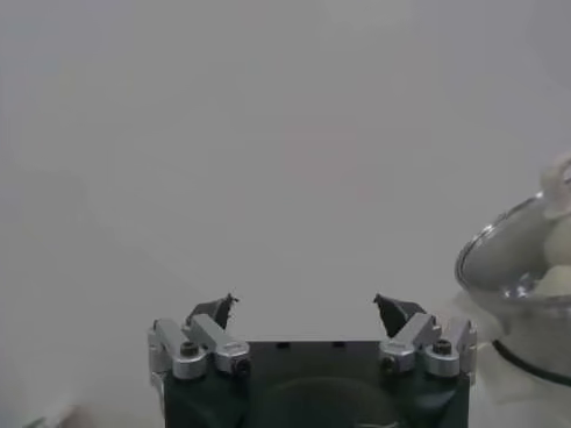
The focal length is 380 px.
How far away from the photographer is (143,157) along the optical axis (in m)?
0.64

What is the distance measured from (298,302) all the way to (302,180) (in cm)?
20.6

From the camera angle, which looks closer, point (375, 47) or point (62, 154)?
point (375, 47)

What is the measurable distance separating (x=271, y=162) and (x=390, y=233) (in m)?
0.23

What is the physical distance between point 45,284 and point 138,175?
0.26 metres

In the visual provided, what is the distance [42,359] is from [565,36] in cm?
102.1

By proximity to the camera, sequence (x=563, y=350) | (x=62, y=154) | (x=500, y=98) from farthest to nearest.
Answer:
1. (x=62, y=154)
2. (x=500, y=98)
3. (x=563, y=350)

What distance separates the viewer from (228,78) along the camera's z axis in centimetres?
61.0

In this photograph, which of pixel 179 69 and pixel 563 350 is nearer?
pixel 563 350

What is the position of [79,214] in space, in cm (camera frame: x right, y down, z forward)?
(-35.5, 0.1, 65.6)

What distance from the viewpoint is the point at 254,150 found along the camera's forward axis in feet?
2.04

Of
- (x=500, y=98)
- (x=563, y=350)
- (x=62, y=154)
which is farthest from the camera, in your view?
(x=62, y=154)

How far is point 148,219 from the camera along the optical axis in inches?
25.55

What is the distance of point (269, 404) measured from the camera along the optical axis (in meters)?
0.13

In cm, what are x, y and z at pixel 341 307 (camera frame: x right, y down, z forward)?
(9.4, 15.7, 64.4)

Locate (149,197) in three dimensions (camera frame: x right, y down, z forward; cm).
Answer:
(-23.0, -2.8, 64.4)

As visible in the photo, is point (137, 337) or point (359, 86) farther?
point (137, 337)

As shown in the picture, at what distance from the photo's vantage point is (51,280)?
2.202 ft

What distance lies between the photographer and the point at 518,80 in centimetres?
58.2

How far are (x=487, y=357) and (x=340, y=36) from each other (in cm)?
48.3

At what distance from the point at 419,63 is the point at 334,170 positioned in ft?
0.68

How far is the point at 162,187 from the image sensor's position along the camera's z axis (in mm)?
641

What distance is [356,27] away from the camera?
0.59 meters
